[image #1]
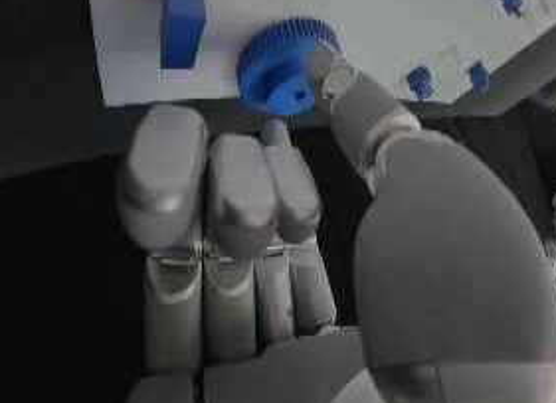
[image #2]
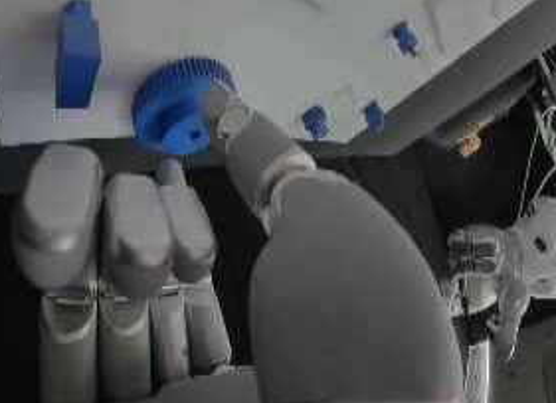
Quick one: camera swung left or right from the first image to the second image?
Right.
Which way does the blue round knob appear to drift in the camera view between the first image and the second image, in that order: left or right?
Left.
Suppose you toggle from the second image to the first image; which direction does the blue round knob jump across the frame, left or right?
Right.
